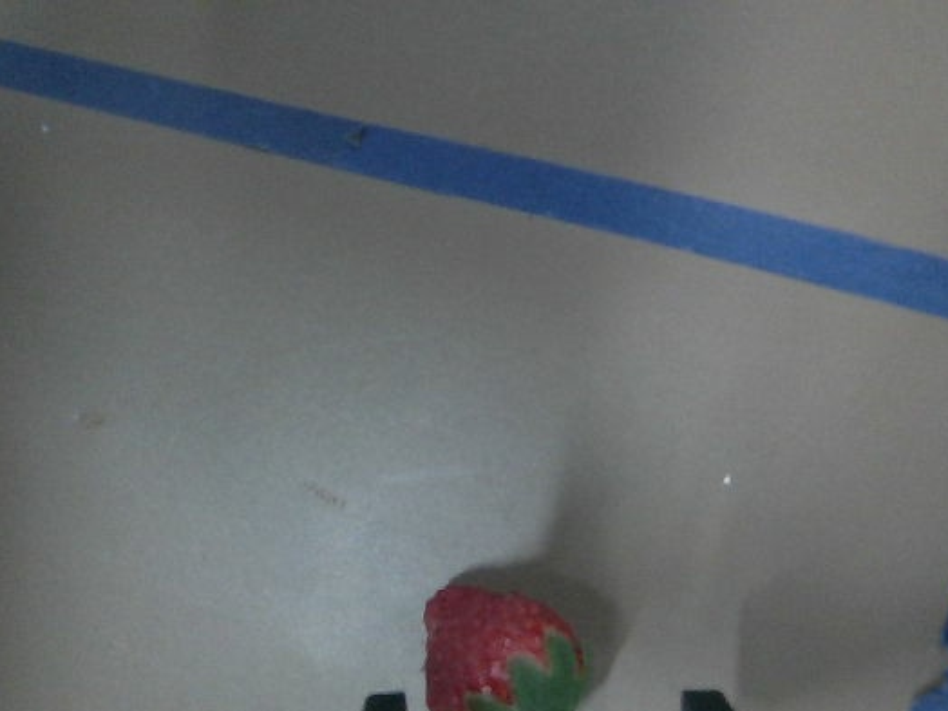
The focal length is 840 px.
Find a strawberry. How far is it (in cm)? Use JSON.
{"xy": [503, 655], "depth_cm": 15.4}
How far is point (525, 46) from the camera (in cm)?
15.7
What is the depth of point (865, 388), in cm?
15.3
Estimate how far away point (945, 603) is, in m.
0.16
